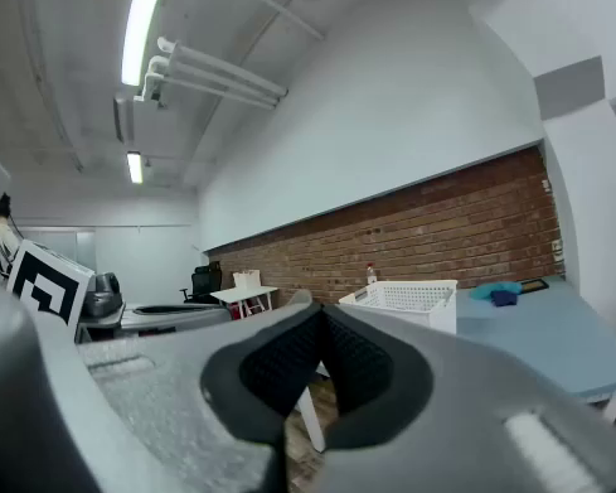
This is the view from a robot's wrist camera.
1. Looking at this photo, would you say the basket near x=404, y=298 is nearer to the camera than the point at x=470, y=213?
yes
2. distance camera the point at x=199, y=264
Looks like 13.5 ft.
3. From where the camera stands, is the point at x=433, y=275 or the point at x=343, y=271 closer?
The nearer one is the point at x=433, y=275.
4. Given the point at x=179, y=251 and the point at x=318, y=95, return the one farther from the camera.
The more distant is the point at x=179, y=251.
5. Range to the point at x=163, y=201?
12.2 ft, roughly.
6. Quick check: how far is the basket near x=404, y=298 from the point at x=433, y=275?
About 1.6 ft.
